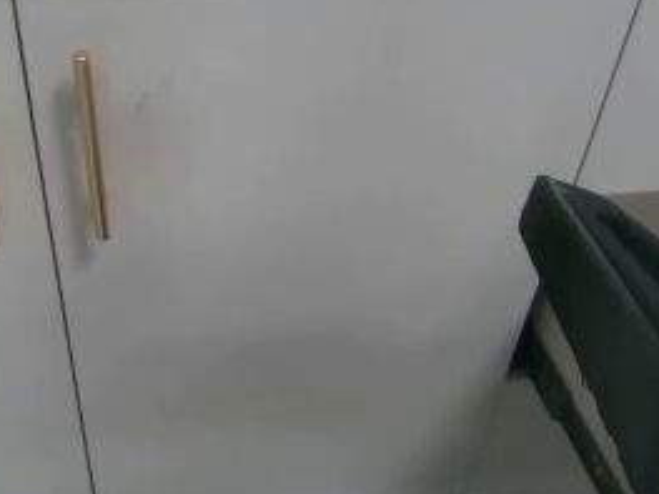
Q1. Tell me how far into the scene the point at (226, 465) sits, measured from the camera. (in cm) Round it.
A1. approx. 80 centimetres

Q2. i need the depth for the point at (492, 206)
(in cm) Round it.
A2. approx. 65 centimetres

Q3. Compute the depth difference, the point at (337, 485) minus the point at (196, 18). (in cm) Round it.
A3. approx. 39 centimetres

